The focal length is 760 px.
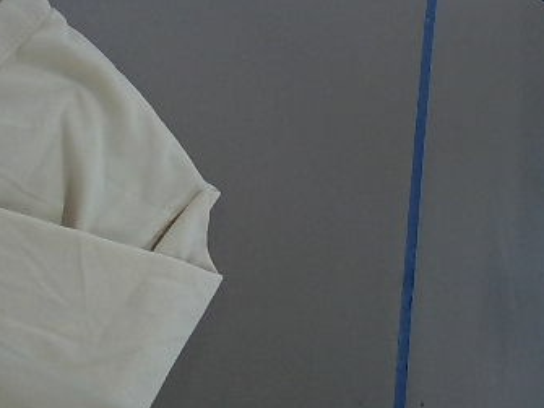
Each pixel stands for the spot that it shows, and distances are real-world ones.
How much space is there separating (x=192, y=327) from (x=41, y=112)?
0.123m

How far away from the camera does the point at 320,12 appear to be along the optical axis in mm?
460

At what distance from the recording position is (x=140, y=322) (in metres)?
0.342

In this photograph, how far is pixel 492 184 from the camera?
0.559 meters

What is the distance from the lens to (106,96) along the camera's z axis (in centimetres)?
35.3

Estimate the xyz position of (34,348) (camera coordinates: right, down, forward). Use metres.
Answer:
(-0.098, 0.060, 0.315)

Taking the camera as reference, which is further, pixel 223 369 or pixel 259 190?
pixel 259 190

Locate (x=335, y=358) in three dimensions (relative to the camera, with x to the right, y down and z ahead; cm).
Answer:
(3.6, 8.8, 43.4)

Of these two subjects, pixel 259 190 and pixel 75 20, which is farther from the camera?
pixel 259 190

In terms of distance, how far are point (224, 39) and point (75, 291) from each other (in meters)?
0.162

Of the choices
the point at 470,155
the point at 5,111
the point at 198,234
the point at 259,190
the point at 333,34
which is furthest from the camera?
the point at 470,155

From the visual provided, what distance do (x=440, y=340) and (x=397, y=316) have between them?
0.046m

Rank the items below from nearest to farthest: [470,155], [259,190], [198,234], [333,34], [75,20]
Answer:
1. [75,20]
2. [198,234]
3. [259,190]
4. [333,34]
5. [470,155]

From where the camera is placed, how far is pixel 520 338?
55.7cm

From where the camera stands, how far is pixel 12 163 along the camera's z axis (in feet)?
1.062

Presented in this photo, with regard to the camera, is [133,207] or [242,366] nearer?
[133,207]

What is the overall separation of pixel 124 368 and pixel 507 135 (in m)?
0.370

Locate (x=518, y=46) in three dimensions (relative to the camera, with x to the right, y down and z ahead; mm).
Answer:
(200, -128, 607)

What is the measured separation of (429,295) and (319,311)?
0.332 feet

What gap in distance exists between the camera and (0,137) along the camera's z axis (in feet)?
1.055

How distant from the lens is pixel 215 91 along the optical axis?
401mm

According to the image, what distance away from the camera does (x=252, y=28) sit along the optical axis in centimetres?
42.4

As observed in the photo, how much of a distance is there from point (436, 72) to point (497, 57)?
8.3 cm
